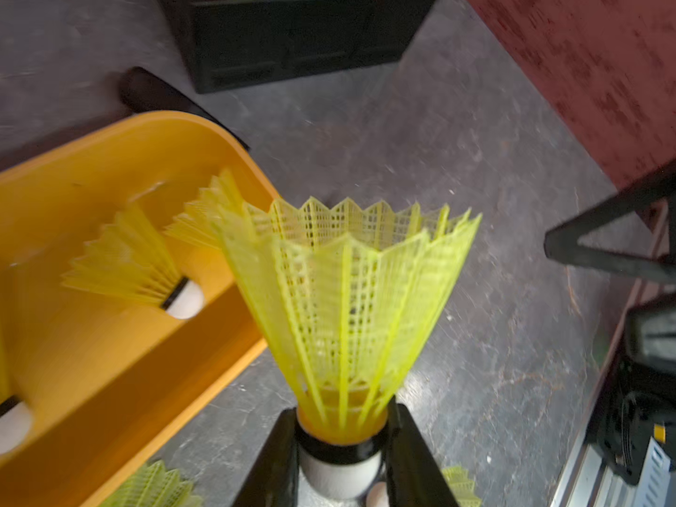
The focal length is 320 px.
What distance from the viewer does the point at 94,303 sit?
22.9 cm

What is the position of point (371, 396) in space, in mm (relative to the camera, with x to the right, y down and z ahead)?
(8, 33, 80)

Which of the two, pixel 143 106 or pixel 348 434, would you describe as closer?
pixel 348 434

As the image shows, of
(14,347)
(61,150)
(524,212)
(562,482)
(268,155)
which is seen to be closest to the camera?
(61,150)

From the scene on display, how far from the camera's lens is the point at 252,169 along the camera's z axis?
0.227 metres

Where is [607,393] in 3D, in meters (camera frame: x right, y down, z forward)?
(0.314, 0.152, 0.372)

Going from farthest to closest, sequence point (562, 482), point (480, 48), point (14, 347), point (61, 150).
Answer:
point (480, 48) > point (562, 482) > point (14, 347) > point (61, 150)

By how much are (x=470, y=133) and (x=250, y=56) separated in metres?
0.285

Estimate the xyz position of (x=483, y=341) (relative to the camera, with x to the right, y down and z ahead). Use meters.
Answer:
(0.154, 0.087, 0.339)

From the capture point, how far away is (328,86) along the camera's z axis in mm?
352

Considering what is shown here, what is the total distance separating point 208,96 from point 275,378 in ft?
0.814

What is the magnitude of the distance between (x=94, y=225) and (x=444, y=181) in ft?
1.124

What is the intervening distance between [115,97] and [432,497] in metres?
0.341

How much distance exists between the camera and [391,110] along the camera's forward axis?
0.376 metres

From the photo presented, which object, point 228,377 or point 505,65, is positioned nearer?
point 228,377

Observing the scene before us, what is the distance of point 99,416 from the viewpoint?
21.7cm

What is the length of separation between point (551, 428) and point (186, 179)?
1.414ft

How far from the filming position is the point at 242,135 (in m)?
0.303

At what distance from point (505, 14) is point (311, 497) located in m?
0.678

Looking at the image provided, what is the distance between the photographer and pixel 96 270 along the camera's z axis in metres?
0.206

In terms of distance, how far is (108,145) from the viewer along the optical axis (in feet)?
0.671

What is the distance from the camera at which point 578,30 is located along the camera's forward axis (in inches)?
18.27

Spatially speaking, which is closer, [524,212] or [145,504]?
[145,504]
